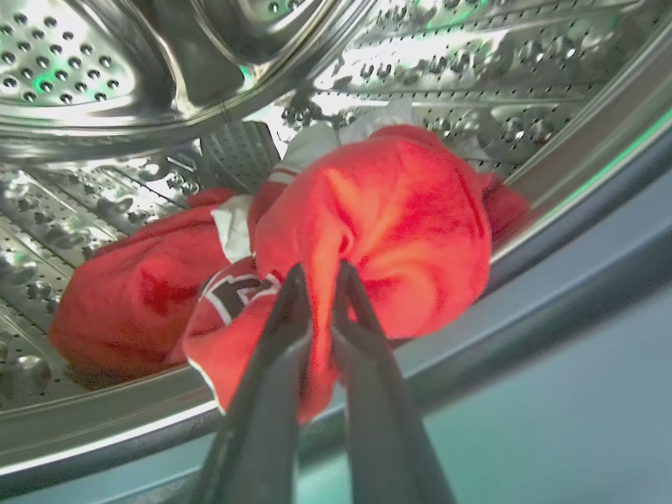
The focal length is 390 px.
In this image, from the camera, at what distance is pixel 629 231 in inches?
4.85

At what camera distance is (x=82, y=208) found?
294mm

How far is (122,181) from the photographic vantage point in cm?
30.9

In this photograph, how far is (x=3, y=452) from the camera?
0.130 m

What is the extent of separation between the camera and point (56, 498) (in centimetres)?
12.8

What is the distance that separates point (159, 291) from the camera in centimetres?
20.9

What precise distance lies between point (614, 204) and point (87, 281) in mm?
247

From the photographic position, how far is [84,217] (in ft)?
0.953

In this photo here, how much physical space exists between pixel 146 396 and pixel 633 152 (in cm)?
19.4

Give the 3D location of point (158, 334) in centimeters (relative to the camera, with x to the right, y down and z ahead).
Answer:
(-9.4, 4.3, 20.6)

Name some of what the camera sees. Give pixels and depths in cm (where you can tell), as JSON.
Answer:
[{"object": "grey door gasket", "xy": [621, 212], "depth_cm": 12.5}, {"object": "clothes", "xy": [382, 212]}]

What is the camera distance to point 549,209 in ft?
0.437

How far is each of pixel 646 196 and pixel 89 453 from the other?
0.677 feet

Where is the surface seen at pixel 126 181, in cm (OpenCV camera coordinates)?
(-16.7, -5.7, 30.9)

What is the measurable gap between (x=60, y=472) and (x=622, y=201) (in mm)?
210
